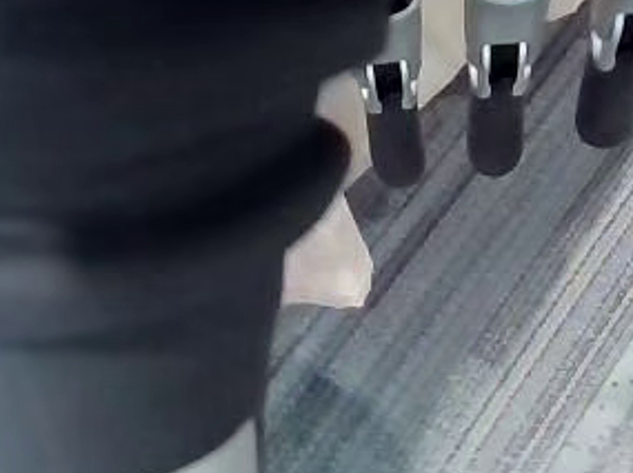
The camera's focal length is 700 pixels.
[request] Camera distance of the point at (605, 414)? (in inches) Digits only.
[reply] 22.8
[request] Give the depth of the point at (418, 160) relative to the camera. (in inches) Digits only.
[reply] 7.0
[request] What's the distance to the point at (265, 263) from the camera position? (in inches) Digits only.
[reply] 2.4
